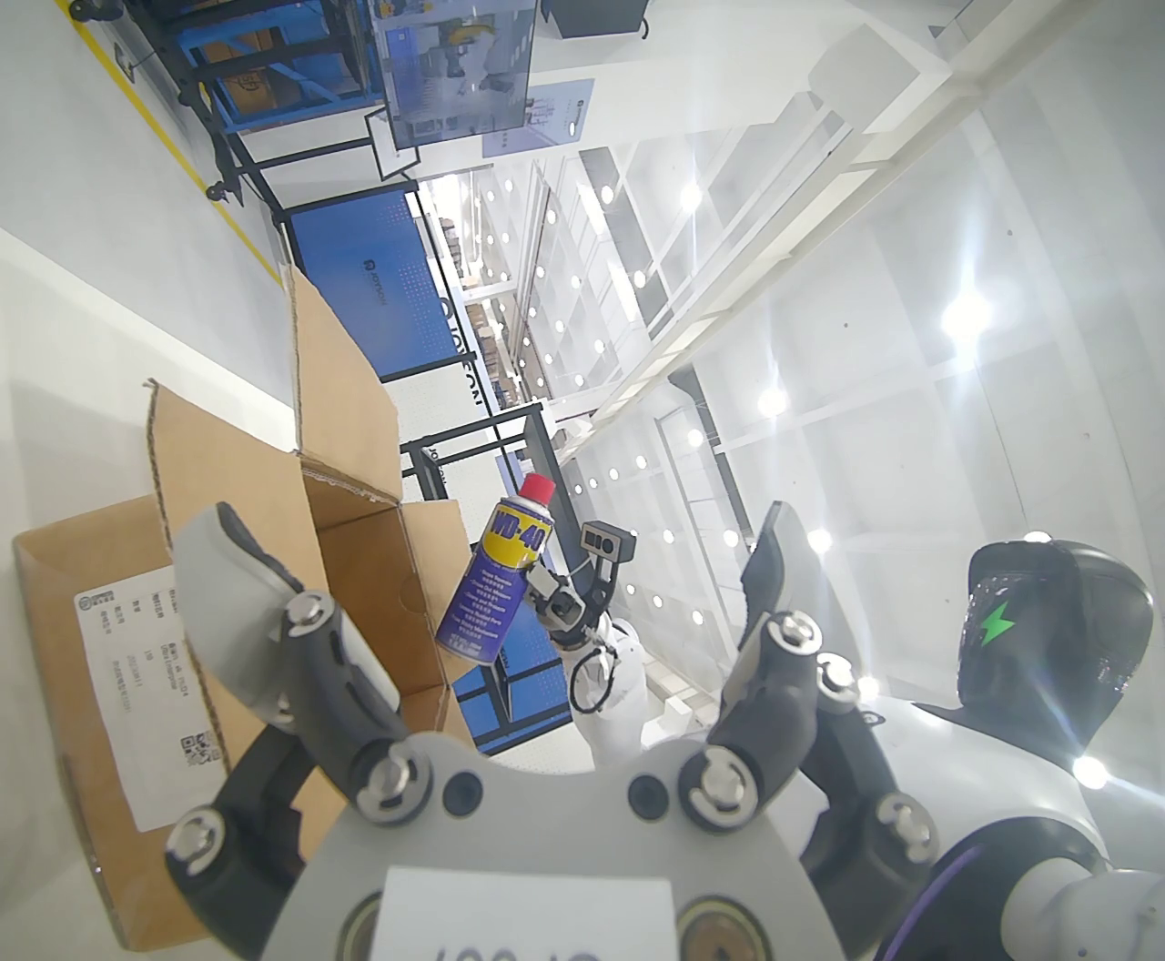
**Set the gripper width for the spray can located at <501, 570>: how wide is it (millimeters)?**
58 millimeters

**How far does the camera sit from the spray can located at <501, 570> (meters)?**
0.433 meters

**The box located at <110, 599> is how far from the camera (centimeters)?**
20.3 centimeters

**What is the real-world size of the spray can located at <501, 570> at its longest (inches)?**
7.9 inches

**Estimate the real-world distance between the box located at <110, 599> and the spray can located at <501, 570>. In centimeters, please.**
28.6 centimeters

